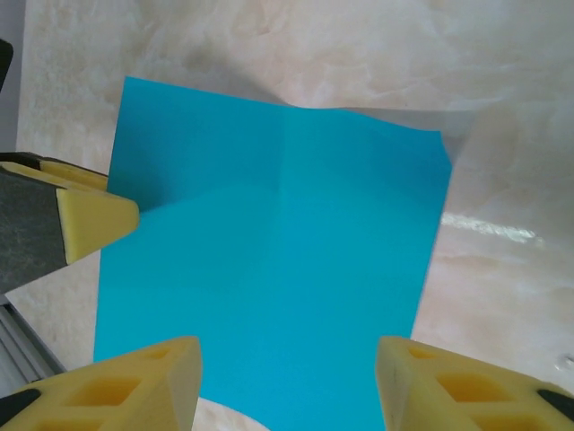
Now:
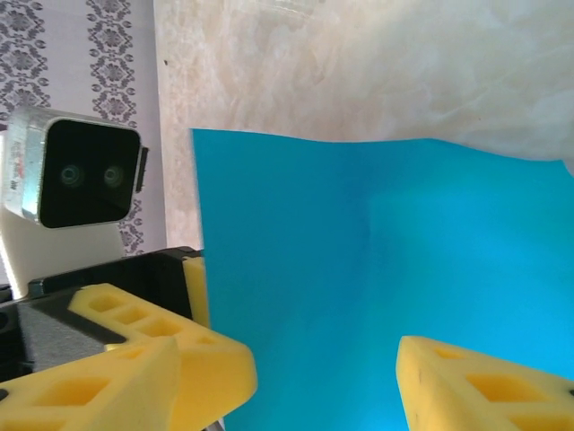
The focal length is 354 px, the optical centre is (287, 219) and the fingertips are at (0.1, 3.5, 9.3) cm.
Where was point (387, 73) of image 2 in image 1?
[334, 44]
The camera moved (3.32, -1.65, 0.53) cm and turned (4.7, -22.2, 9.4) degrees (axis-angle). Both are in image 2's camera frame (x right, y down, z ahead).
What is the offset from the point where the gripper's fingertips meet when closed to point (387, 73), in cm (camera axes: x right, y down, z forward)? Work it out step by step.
Same point in image 1: (334, 44)
Lens distortion: small
Without the rotation = (334, 44) rotated by (-4.7, 22.2, -9.4) degrees = (452, 43)
Disparity in x = 452 - 387 = 65 px
Pixels from centre = 452 - 287 = 165 px
Depth = (focal length * move right - pixels from centre * move ahead) / disparity = (354 * 3.32 - 165 * 0.53) / 65 = (1175.28 - 87.45) / 65 = 1087.83 / 65 = 16.7 cm
Right of the camera = (x - centre x) * depth / focal length = (387 - 287) * 16.7 / 354 = 4.7 cm
Down from the camera = (y - centre y) * depth / focal length = (73 - 219) * 16.7 / 354 = -6.9 cm
From the fingertips = (right, down, depth) - fingertips = (4.7, -6.9, 16.7) - (0.1, 3.5, 9.3) = (4.6, -10.4, 7.4) cm
Between the fingers? no
